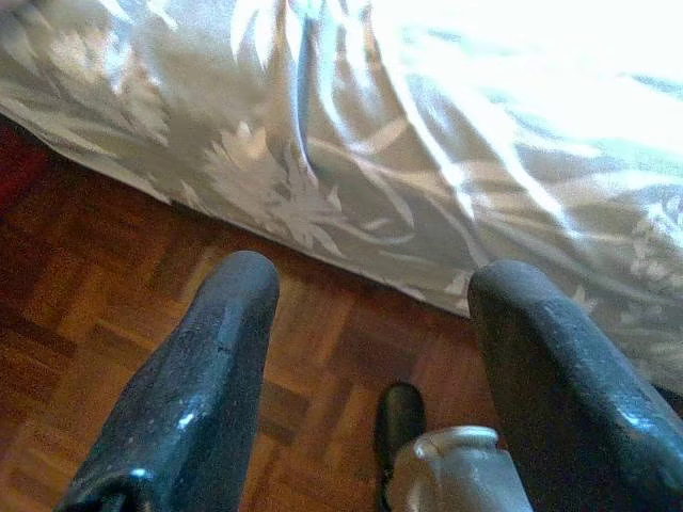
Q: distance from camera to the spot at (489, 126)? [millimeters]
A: 285mm.
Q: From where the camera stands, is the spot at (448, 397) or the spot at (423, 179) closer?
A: The spot at (423, 179).
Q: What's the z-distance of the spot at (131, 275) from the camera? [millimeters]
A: 716mm.
